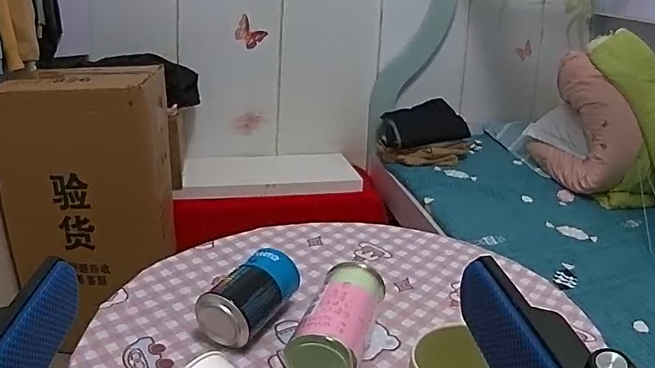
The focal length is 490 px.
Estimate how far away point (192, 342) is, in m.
0.46
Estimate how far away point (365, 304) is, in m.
0.43
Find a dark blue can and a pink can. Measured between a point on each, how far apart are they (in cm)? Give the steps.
Dark blue can: at (249, 305), depth: about 44.2 cm
Pink can: at (336, 327), depth: about 38.9 cm
Gap in the image plane: about 7.7 cm
Depth gap = 44.2 - 38.9 = 5.3 cm
Straight-line distance = sqrt(gap in the image plane^2 + depth gap^2) = sqrt(7.7^2 + 5.3^2) = 9.3 cm
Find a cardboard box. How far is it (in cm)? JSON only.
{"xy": [83, 184], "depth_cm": 116.3}
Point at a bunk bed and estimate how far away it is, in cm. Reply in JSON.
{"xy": [625, 216], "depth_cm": 123.6}
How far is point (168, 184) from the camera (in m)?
1.48
